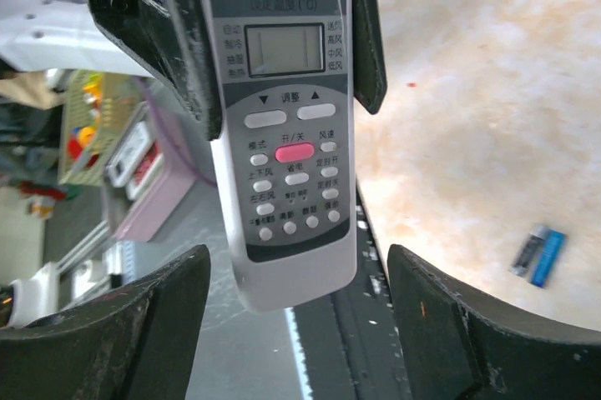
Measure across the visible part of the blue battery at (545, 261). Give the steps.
Real size: about 4.2 cm
Edges: (535, 285), (559, 232)
Size in pixels = sqrt((559 - 535)^2 + (285 - 232)^2) = 58 px
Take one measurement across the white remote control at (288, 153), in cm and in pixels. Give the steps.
Real size: about 5.2 cm
Edges: (214, 156), (353, 152)
Size in pixels = sqrt((353 - 214)^2 + (156 - 152)^2) = 139 px
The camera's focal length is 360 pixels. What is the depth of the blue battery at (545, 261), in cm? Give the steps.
Distance from the camera = focal length * real size / size in pixels = 360 * 4.2 / 58 = 26.1 cm
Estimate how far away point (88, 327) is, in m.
0.068
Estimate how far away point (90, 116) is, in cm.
82.1
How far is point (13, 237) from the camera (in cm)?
358.9
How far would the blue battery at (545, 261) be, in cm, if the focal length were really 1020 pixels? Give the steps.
Distance from the camera = focal length * real size / size in pixels = 1020 * 4.2 / 58 = 73.9 cm
